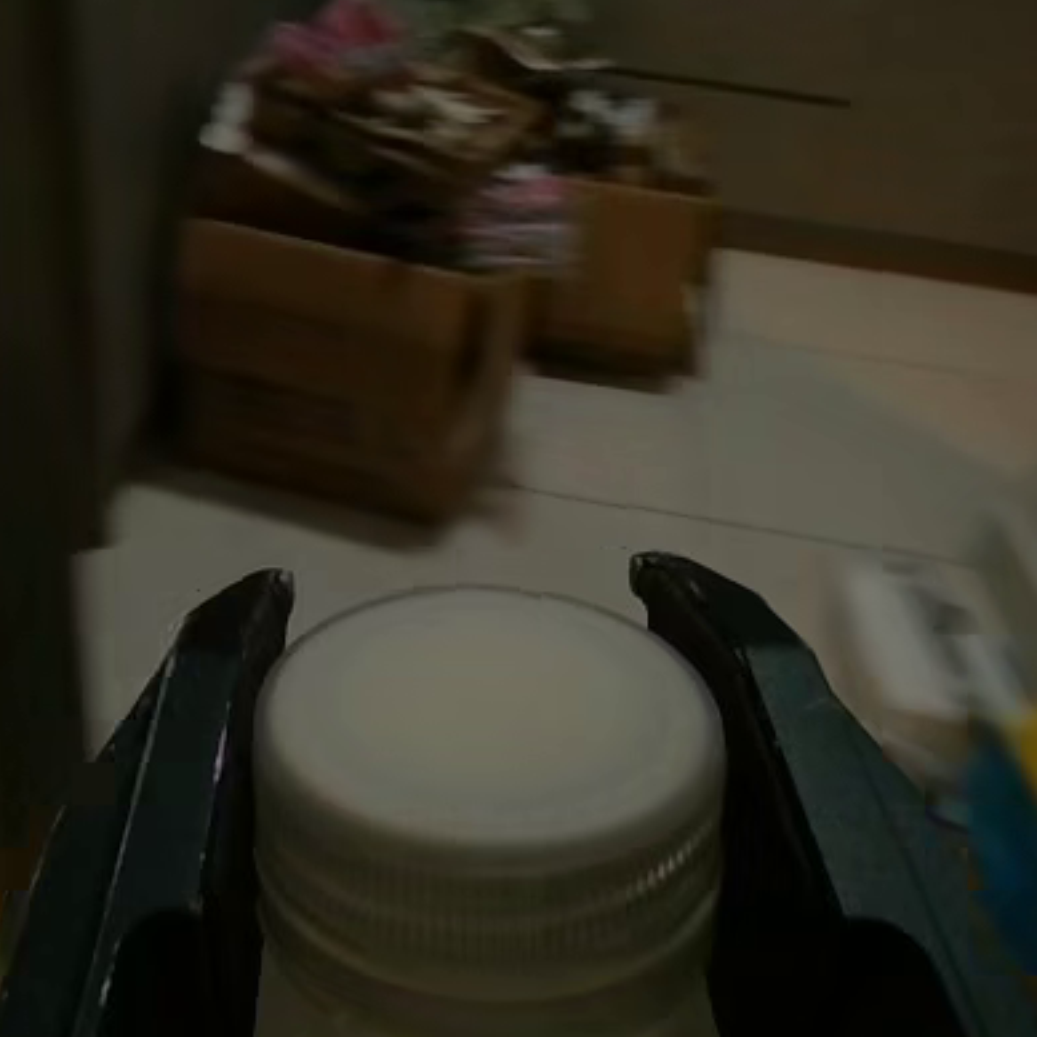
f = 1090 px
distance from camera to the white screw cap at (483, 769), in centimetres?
7.3
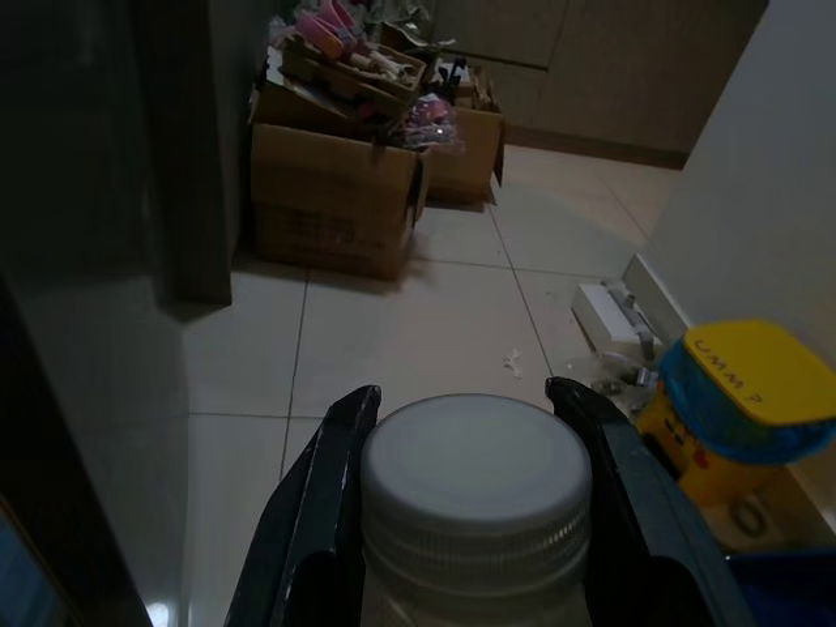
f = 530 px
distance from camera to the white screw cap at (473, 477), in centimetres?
7.4
